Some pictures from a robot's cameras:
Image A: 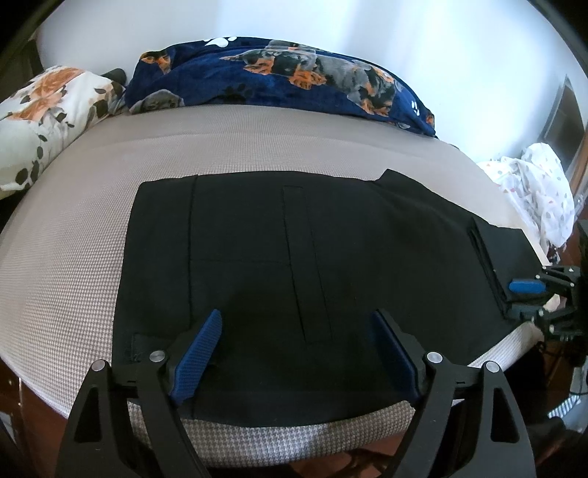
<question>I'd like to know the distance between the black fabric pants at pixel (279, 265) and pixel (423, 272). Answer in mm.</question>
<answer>Roughly 126 millimeters.</answer>
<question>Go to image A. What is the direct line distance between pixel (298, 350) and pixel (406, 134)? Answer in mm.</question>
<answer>Roughly 615 millimeters.</answer>
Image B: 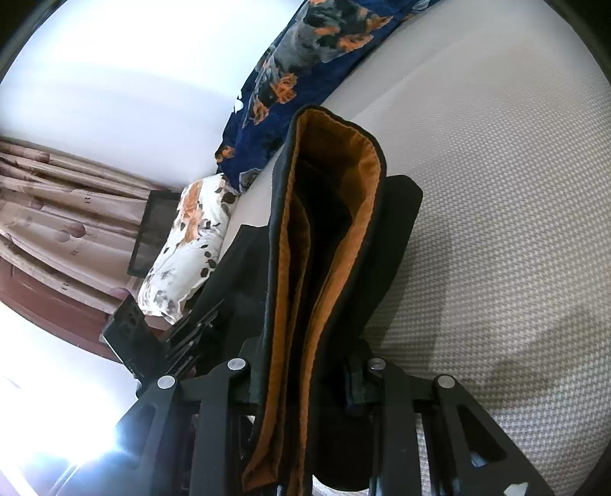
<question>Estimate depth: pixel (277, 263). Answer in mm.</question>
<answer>Roughly 76 millimeters.</answer>
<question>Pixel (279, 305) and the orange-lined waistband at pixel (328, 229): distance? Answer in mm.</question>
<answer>Roughly 50 millimeters.</answer>
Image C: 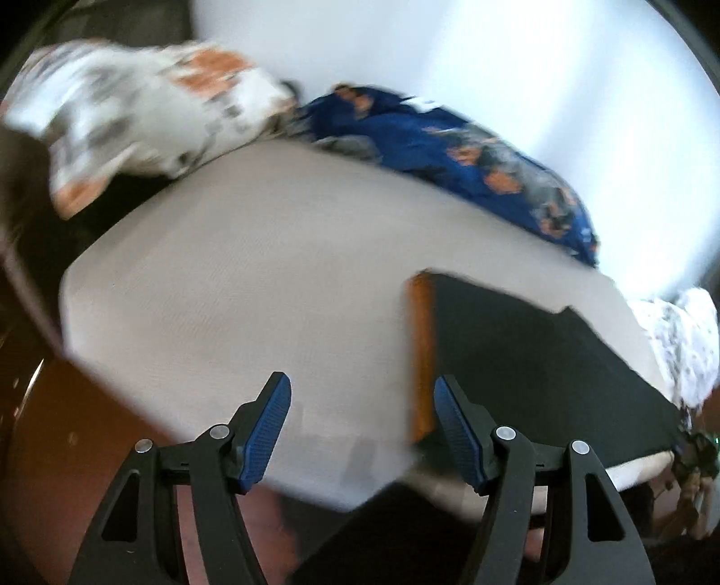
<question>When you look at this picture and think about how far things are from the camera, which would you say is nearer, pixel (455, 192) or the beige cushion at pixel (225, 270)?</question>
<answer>The beige cushion at pixel (225, 270).</answer>
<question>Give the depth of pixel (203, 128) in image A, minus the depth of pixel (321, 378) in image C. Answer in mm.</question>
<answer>130 millimeters.</answer>
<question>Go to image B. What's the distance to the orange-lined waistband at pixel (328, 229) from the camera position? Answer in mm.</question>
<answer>Roughly 111 millimeters.</answer>
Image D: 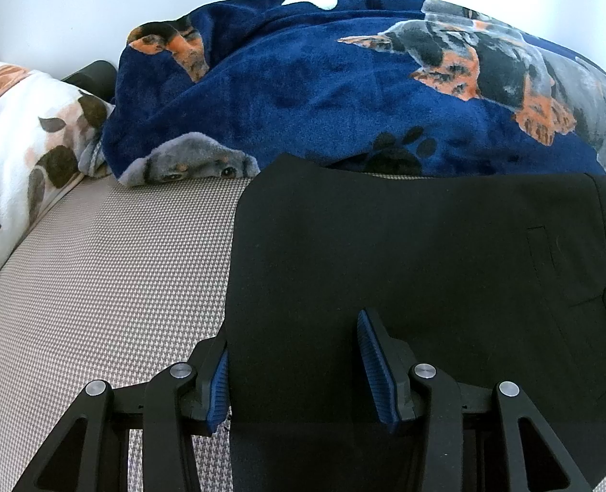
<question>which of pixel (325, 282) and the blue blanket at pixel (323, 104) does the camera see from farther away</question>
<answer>The blue blanket at pixel (323, 104).</answer>
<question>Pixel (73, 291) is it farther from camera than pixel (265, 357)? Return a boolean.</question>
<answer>True</answer>
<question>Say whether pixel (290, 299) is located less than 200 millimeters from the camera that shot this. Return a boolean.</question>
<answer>True</answer>
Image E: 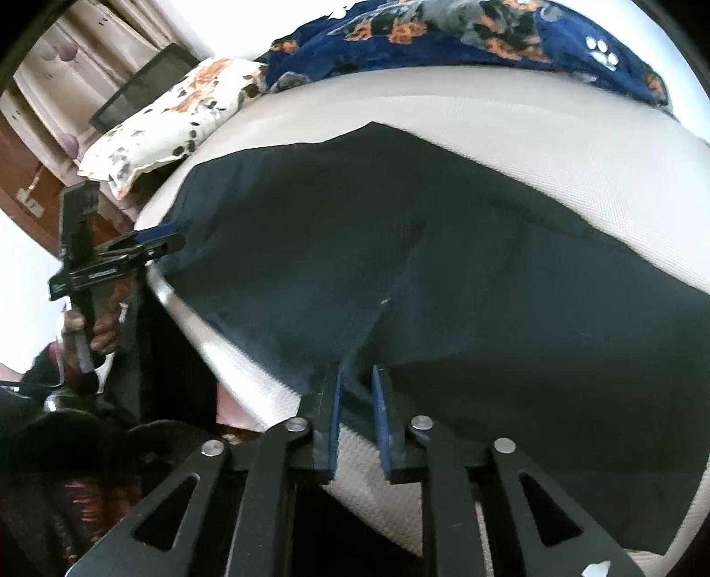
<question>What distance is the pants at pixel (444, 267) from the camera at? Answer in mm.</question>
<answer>Roughly 147 millimeters.</answer>
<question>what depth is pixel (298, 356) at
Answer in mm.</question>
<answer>Roughly 160 millimeters.</answer>
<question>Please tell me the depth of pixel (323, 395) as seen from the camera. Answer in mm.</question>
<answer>Roughly 93 millimeters.</answer>
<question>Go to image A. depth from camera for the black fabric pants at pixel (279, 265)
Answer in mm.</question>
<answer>Roughly 143 millimeters.</answer>
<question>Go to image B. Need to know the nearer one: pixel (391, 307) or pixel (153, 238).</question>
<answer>Pixel (391, 307).</answer>
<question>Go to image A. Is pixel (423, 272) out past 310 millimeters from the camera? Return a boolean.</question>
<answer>False</answer>
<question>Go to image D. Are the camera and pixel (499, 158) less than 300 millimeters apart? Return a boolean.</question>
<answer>True</answer>
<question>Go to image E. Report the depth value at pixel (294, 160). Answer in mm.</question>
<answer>Roughly 232 millimeters.</answer>
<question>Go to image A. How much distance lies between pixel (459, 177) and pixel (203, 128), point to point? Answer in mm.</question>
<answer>Roughly 549 millimeters.</answer>
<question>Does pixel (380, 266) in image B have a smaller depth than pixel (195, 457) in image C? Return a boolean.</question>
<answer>False</answer>
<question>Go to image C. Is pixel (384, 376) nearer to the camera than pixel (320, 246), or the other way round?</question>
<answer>Pixel (384, 376).</answer>
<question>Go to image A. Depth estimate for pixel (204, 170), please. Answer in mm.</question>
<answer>Roughly 233 millimeters.</answer>
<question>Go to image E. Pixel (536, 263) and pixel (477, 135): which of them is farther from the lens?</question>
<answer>Pixel (477, 135).</answer>
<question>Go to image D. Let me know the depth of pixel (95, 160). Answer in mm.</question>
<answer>Roughly 247 millimeters.</answer>
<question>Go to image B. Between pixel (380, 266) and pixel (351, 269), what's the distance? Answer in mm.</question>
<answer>Roughly 19 millimeters.</answer>
